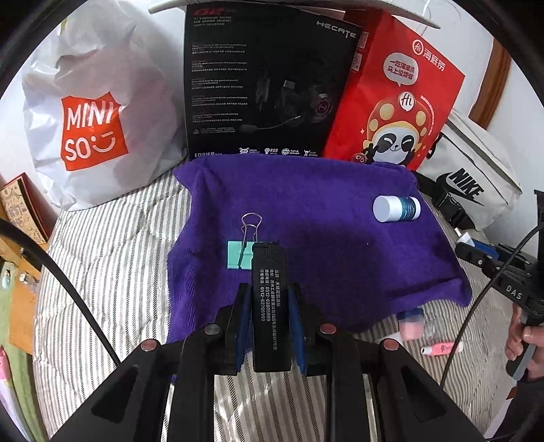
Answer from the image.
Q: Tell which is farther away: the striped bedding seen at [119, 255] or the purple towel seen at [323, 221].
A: purple towel
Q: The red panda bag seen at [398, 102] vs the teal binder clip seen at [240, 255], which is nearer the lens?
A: teal binder clip
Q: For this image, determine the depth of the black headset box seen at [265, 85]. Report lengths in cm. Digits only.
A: 20.4
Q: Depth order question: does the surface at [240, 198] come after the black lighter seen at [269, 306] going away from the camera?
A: yes
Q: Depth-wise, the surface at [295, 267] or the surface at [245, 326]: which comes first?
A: surface at [245, 326]
